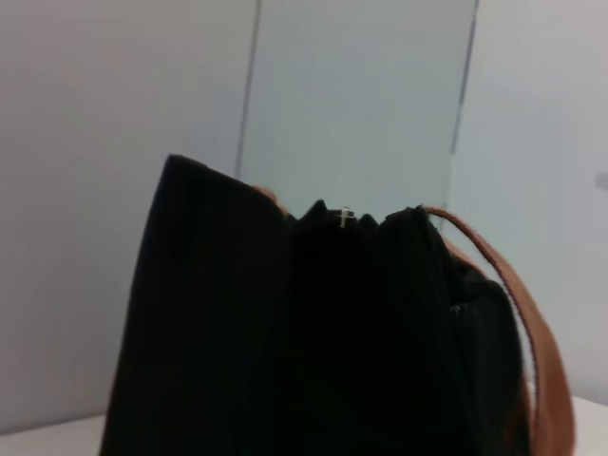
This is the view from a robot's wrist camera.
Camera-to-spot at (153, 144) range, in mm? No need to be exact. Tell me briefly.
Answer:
It's about 432 mm away.
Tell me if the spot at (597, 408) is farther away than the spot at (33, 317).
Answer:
Yes.
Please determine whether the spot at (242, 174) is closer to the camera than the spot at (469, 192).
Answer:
Yes.
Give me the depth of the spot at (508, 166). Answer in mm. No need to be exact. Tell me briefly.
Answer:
Roughly 773 mm from the viewpoint.
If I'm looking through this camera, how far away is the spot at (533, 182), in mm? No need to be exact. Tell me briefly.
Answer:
Looks like 758 mm.
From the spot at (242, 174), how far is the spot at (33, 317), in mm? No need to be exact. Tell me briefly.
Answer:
200 mm
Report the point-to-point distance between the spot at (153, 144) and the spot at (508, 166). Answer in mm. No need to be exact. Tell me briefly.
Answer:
Looks like 516 mm.
